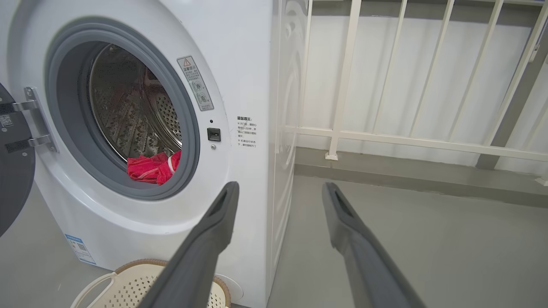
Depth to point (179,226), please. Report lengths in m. 0.430 metres
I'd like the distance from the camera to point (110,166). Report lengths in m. 0.466 metres
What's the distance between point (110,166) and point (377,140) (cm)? 109.9 centimetres
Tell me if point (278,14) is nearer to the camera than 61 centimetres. yes
